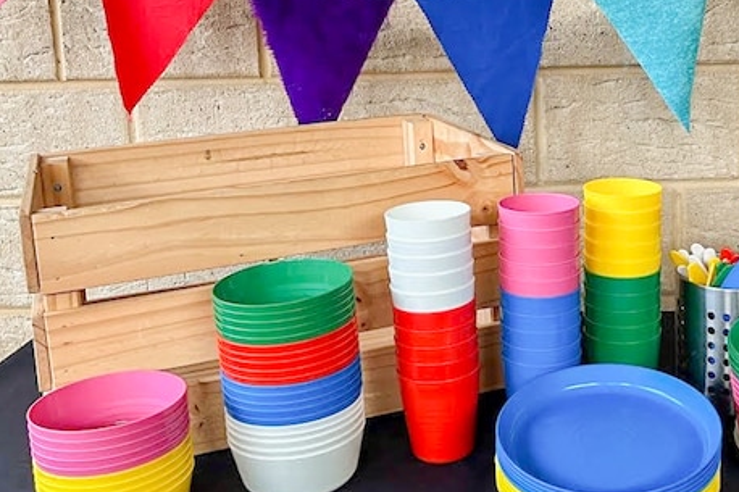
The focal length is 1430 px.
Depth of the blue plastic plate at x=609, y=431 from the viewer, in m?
1.180 metres
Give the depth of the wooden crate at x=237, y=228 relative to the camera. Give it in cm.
122.8 centimetres
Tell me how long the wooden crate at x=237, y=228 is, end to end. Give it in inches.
17.1 inches
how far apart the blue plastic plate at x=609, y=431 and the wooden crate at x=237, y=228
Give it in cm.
36.0 centimetres
